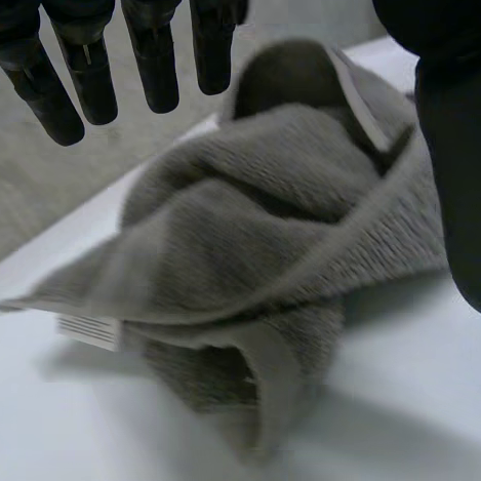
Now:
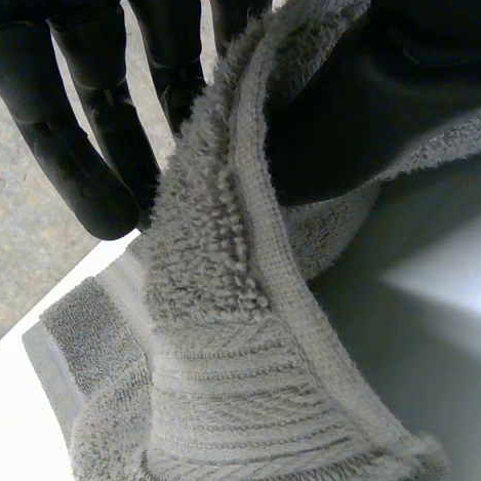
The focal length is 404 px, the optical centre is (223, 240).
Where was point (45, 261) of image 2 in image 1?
out of view
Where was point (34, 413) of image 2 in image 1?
out of view
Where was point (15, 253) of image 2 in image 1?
out of view
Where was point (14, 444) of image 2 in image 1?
out of view
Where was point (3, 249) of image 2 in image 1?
out of view
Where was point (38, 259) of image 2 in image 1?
out of view
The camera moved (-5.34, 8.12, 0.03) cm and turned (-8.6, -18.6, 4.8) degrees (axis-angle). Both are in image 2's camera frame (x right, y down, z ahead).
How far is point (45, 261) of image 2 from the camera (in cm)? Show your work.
In image 1: out of view, so can't triangulate
Depth by eye ≈ 63.9 cm
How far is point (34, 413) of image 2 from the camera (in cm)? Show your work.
In image 1: out of view, so can't triangulate
Depth by eye ≈ 38.7 cm
